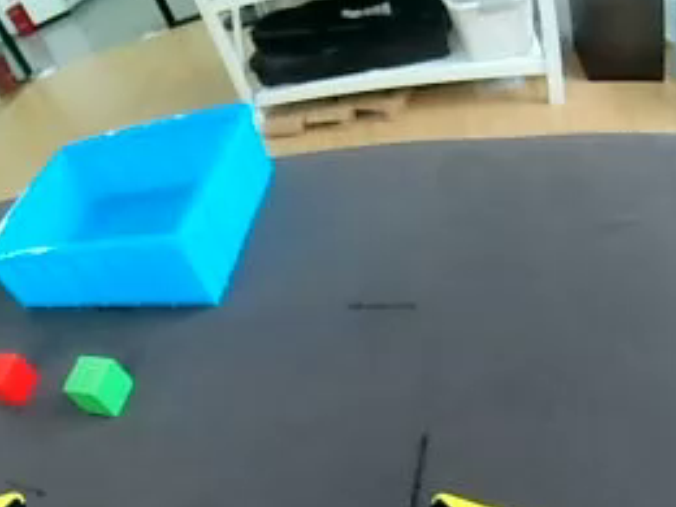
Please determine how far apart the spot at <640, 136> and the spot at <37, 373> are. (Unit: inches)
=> 21 in
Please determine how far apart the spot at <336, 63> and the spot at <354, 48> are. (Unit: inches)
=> 4 in
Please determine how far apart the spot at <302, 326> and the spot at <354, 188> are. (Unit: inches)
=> 6 in
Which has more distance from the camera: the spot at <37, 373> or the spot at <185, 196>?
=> the spot at <185, 196>
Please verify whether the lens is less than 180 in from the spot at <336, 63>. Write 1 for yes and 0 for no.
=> 1
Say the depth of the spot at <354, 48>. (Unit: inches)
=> 71 in
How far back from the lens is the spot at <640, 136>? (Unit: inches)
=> 16 in
